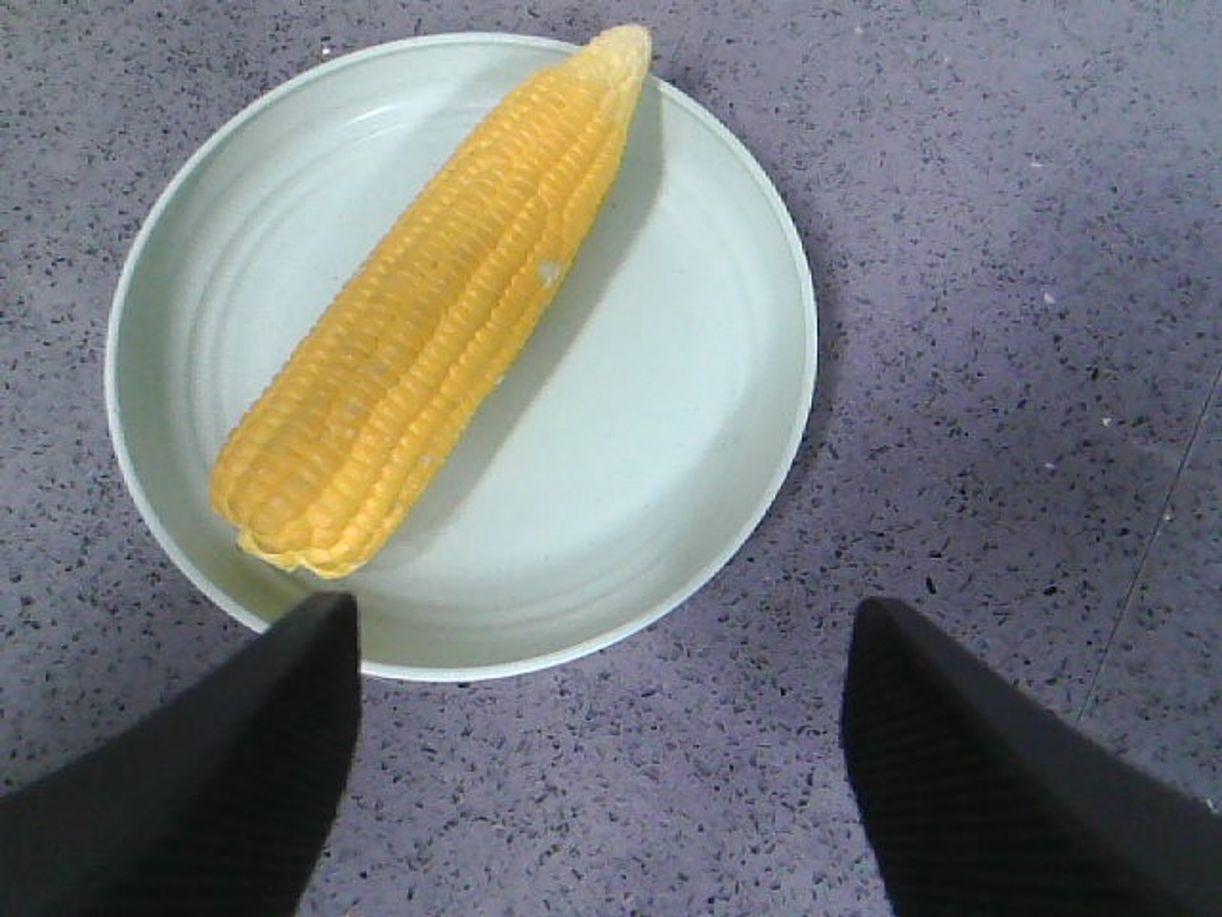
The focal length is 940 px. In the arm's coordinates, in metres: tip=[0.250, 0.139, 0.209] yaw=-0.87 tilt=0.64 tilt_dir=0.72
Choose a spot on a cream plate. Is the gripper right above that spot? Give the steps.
Cream plate: pixel (621, 463)
Spot straight below the gripper: (606, 676)
Offset right in the image ≈ 0.003 m
Offset up in the image ≈ 0.060 m
Image right, in the arm's axes = (cos(yaw), sin(yaw)) = (cos(-0.87), sin(-0.87)) = (0.645, -0.764)
Image up, in the arm's axes = (-sin(yaw), cos(yaw)) = (0.764, 0.645)
Move = offset right × image right + offset up × image up = 0.003 × (0.645, -0.764) + 0.060 × (0.764, 0.645) = (0.048, 0.036) m
Target = tip + move = (0.250, 0.139) + (0.048, 0.036) = (0.298, 0.175) m
Distance to move = √(0.048² + 0.036²) = 0.060 m
Lined up (within 0.02 m)? 0.060 ≥ 0.02, so no
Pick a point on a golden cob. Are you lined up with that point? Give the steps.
Golden cob: pixel (325, 467)
Spot straight below the gripper: (606, 676)
Offset right in the image ≈ -0.068 m
Offset up in the image ≈ 0.047 m
Image right, in the arm's axes = (cos(yaw), sin(yaw)) = (cos(-0.87), sin(-0.87)) = (0.645, -0.764)
Image up, in the arm's axes = (-sin(yaw), cos(yaw)) = (0.764, 0.645)
Move = offset right × image right + offset up × image up = -0.068 × (0.645, -0.764) + 0.047 × (0.764, 0.645) = (-0.008, 0.082) m
Target = tip + move = (0.250, 0.139) + (-0.008, 0.082) = (0.242, 0.221) m
Distance to move = √((-0.008)² + 0.082²) = 0.082 m
Lined up (within 0.02 m)? 0.082 ≥ 0.02, so no
